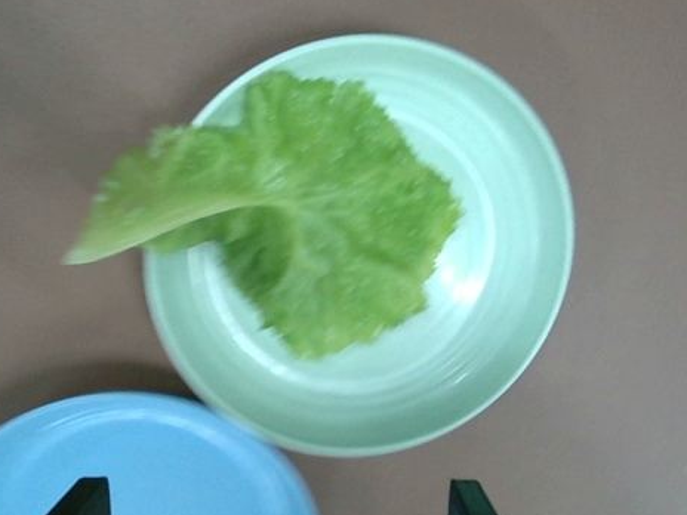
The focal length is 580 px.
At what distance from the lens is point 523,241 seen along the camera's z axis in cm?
28.9

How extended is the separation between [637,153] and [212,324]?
23.1 cm

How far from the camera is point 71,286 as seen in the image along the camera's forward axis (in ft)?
0.897

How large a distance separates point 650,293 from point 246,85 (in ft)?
0.801

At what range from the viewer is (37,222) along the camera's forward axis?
264 mm

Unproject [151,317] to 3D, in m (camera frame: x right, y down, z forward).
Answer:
(-0.097, 0.030, 0.284)

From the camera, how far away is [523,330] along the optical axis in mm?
293

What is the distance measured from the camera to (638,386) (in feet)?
1.107

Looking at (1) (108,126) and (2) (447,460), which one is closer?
(1) (108,126)

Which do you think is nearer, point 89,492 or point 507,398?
point 89,492

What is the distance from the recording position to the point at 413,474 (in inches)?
12.94

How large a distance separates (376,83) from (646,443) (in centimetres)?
26.9

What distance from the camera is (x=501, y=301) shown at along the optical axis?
0.971 feet

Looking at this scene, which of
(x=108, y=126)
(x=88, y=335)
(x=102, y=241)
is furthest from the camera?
(x=88, y=335)

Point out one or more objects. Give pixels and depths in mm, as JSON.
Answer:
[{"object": "lettuce", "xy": [311, 231], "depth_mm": 259}, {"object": "green plate", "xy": [507, 302], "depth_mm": 295}]

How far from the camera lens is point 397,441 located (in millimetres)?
293

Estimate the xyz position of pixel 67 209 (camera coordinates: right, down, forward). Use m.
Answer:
(-0.130, -0.023, 0.265)
